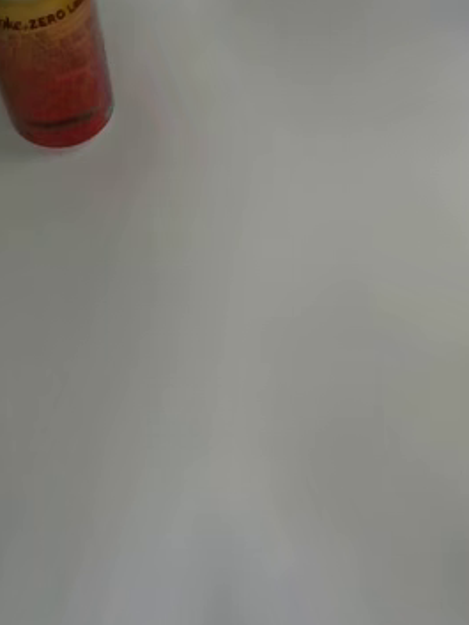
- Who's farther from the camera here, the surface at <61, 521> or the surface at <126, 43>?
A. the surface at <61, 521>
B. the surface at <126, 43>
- B. the surface at <126, 43>
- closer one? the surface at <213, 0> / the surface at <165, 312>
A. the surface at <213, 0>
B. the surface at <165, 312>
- B. the surface at <165, 312>
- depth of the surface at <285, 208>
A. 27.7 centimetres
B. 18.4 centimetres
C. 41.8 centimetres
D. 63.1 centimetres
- C. 41.8 centimetres
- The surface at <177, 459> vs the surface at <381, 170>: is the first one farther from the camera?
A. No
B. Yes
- A. No
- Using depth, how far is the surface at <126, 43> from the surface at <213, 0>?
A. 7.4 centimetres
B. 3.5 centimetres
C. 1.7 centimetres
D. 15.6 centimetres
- A. 7.4 centimetres
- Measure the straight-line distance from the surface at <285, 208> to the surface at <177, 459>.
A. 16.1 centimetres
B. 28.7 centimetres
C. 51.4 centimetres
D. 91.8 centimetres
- A. 16.1 centimetres
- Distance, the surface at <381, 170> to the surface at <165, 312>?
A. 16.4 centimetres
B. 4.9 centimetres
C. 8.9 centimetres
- A. 16.4 centimetres
